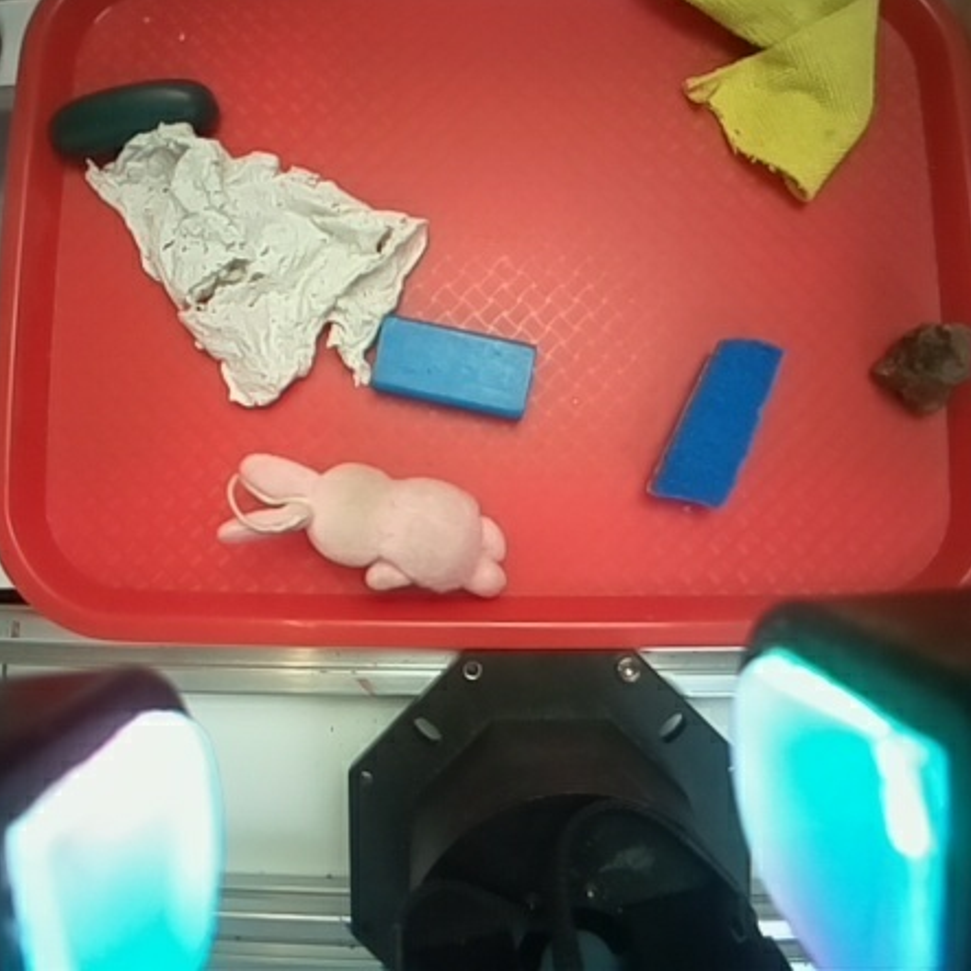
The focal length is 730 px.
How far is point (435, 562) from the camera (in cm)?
25.7
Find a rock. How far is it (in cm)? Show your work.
Position in the image: (926, 367)
Endpoints: (896, 399), (965, 325)
Size in the image = √((965 - 896)² + (399 - 325)²) = 101 px
Actual size ≈ 3.8 cm
Distance from the camera = focal length × actual size / size in the image = 730 × 3.8 / 101 = 27.5 cm
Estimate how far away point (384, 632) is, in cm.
27.5
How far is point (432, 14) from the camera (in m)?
0.305
